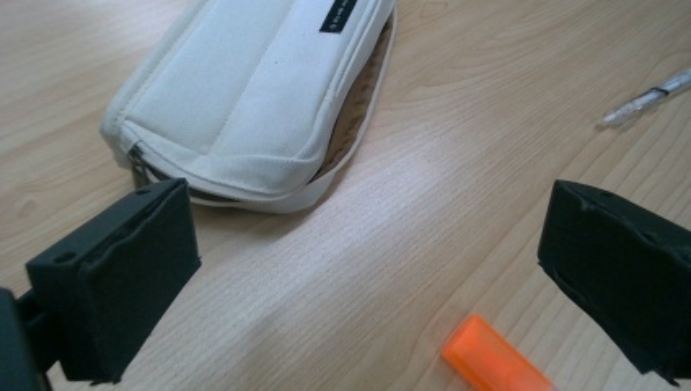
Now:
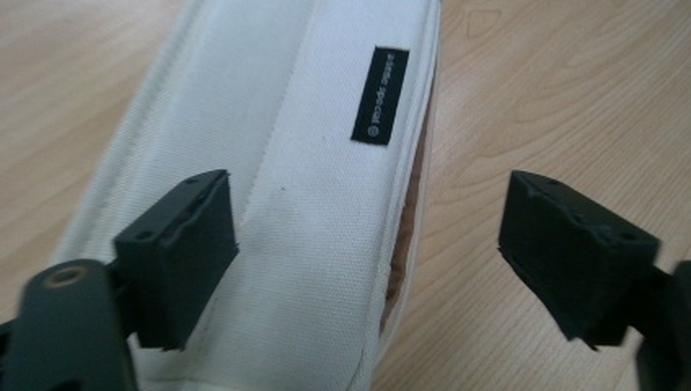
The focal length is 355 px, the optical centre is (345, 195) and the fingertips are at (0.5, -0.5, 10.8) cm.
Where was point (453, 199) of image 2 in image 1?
[399, 108]
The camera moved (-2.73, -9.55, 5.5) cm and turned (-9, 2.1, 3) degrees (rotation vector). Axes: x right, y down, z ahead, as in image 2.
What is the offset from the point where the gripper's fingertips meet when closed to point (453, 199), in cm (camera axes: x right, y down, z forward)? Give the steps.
Same point in image 1: (399, 108)
Lens distortion: small
Corrected for the turn = (399, 108) rotated by (9, -2.1, -3) degrees = (382, 44)
Shift in y = 44 - 199 = -155 px
Pixels from centre = 44 - 195 = -151 px
Depth = (focal length * move down - pixels from centre * move ahead) / shift = (355 * (-9.55) - (-151) * 5.5) / (-155) = (-3390.25 - (-830.5)) / (-155) = -2559.75 / (-155) = 16.5 cm
Right of the camera = (x - centre x) * depth / focal length = (453 - 345) * 16.5 / 355 = 5.0 cm
Down from the camera = (y - centre y) * depth / focal length = (199 - 195) * 16.5 / 355 = 0.2 cm
From the fingertips = (right, down, depth) - fingertips = (5.0, 0.2, 16.5) - (0.5, -0.5, 10.8) = (4.5, 0.7, 5.7) cm
Would the fingertips close on that exact spot? no
